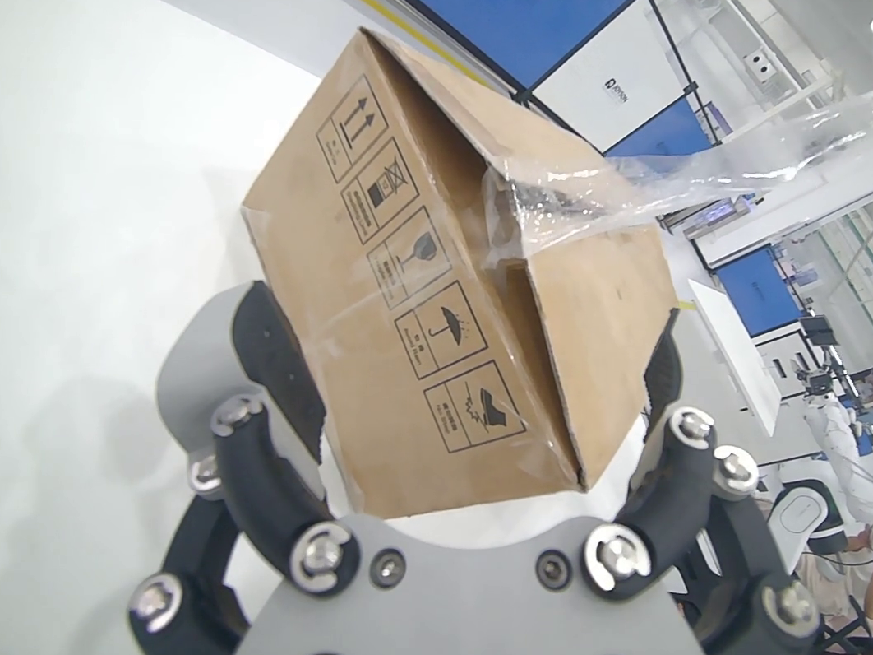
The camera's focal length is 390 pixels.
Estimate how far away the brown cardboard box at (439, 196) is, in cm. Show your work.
Real span ~ 21.9 cm
Endpoints: (379, 36), (551, 491)
Span in the image = sqrt((551 - 379)**2 + (491 - 36)**2) = 486 px
Depth = focal length * real span / span in the image = 390 * 21.9 / 486 = 17.6 cm
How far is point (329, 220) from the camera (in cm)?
22.0
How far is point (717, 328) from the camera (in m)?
1.379
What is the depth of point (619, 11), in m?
2.558
